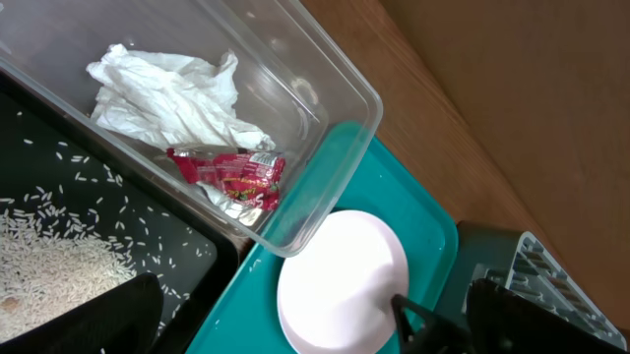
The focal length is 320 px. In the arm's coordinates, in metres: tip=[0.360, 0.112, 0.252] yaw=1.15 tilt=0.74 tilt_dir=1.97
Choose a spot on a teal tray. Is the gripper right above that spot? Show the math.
Teal tray: at (241, 329)
Spot straight below the gripper: (176, 223)
Gap right in the image ≈ 0.068 m
Gap up in the image ≈ -0.116 m
Image right, in the arm's axes = (cos(yaw), sin(yaw)) = (cos(1.15), sin(1.15)) = (0.408, 0.913)
Image up, in the arm's axes = (-sin(yaw), cos(yaw)) = (-0.913, 0.408)
Move = gap right · image right + gap up · image up = 0.068 · (0.408, 0.913) + (-0.116) · (-0.913, 0.408) = (0.134, 0.015) m
New position = tip + move = (0.360, 0.112) + (0.134, 0.015) = (0.494, 0.127) m
Distance to move = √(0.134² + 0.015²) = 0.135 m
Lined up (within 0.02 m)? 0.135 ≥ 0.02, so no
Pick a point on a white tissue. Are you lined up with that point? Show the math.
White tissue: at (167, 96)
Spot straight below the gripper: (176, 223)
Gap right in the image ≈ -0.018 m
Gap up in the image ≈ 0.111 m
Image right, in the arm's axes = (cos(yaw), sin(yaw)) = (cos(1.15), sin(1.15)) = (0.408, 0.913)
Image up, in the arm's axes = (-sin(yaw), cos(yaw)) = (-0.913, 0.408)
Move = gap right · image right + gap up · image up = -0.018 · (0.408, 0.913) + 0.111 · (-0.913, 0.408) = (-0.109, 0.029) m
New position = tip + move = (0.360, 0.112) + (-0.109, 0.029) = (0.251, 0.141) m
Distance to move = √((-0.109)² + 0.029²) = 0.113 m
Lined up (within 0.02 m)? 0.113 ≥ 0.02, so no
